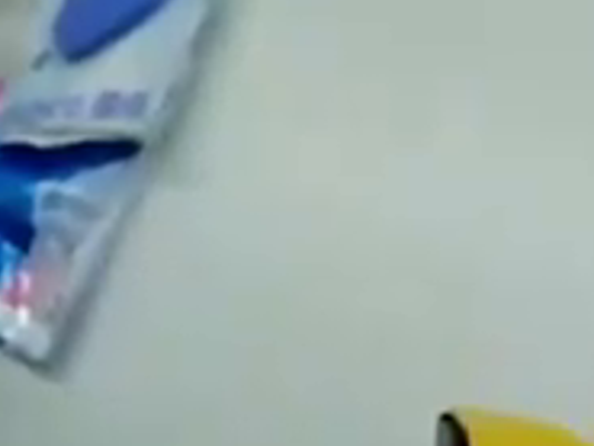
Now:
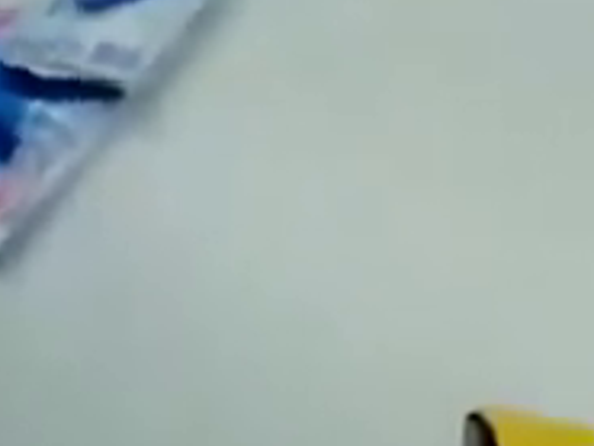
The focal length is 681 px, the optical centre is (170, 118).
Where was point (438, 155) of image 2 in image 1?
[522, 130]
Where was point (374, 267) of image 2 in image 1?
[482, 286]
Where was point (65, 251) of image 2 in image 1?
[120, 340]
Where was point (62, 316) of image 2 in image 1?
[134, 415]
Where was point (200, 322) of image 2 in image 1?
[293, 395]
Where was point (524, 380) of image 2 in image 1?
out of view
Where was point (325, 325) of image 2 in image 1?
[442, 369]
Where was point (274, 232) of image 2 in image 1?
[353, 269]
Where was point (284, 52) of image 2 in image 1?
[308, 51]
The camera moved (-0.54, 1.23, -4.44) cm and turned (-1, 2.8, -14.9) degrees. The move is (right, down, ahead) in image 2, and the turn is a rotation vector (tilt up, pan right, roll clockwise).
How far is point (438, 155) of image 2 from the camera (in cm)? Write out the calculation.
Same point in image 1: (522, 130)
Lens distortion: too large to triangulate
Depth by eye ≈ 23.0 cm
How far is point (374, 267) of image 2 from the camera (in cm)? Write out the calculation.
Same point in image 1: (482, 286)
Lens distortion: too large to triangulate
Depth by eye ≈ 21.8 cm
